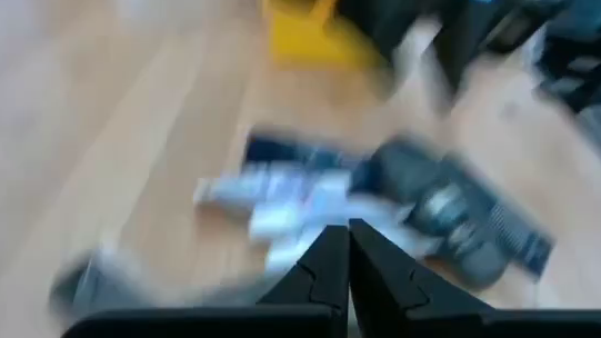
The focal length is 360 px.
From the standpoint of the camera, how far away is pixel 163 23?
16.35 inches

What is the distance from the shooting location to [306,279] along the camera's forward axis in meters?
0.068

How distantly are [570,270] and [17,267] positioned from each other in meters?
0.345

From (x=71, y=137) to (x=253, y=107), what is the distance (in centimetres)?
14.3

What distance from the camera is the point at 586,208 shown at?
303mm

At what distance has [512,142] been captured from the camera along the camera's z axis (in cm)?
35.9

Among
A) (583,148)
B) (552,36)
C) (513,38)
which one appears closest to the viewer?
(513,38)

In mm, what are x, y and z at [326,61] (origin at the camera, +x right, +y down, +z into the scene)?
(28, -118, 397)

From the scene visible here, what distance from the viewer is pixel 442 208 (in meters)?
0.221

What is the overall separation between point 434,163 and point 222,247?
149mm

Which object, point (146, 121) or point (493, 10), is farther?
point (146, 121)

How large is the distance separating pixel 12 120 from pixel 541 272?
1.292ft

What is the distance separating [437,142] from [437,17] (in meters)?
0.139

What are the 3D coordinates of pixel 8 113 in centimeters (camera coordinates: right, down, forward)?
(-21.8, -4.1, 27.3)

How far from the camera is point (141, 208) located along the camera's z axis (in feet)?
0.754

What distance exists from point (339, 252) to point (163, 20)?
42.3 cm

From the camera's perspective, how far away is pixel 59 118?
0.910 feet

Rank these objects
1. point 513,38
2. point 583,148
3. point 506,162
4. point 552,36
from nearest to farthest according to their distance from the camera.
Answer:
1. point 513,38
2. point 506,162
3. point 583,148
4. point 552,36

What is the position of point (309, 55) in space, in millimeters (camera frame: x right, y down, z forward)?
(10, -123, 388)

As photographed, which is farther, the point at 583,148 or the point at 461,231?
the point at 583,148

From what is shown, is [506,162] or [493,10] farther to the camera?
[506,162]

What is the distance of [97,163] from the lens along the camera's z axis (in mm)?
251

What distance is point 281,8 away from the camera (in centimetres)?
35.1
